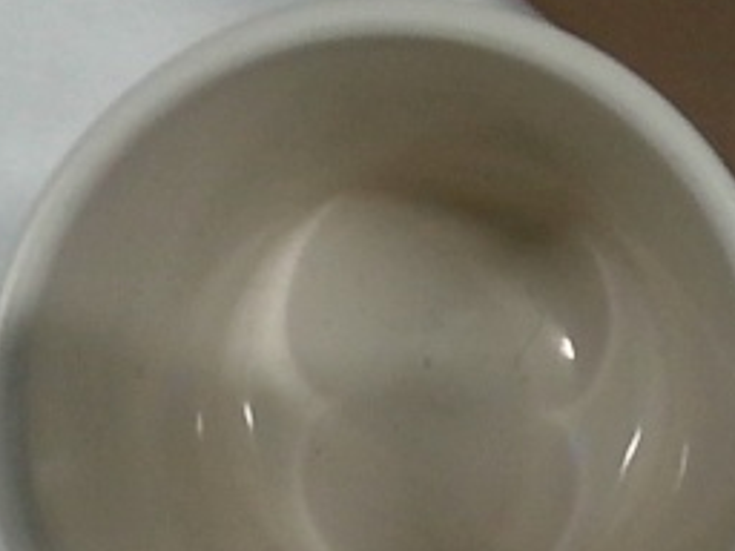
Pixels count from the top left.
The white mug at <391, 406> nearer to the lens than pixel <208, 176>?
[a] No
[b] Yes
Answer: [a]
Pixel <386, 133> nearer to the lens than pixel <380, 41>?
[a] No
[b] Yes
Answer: [a]
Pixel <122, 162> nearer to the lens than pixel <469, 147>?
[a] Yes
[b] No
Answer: [a]
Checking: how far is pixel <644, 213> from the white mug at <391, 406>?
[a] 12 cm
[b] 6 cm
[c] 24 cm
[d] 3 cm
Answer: [b]
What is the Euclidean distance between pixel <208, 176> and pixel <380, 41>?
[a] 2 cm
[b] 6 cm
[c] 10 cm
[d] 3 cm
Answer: [d]
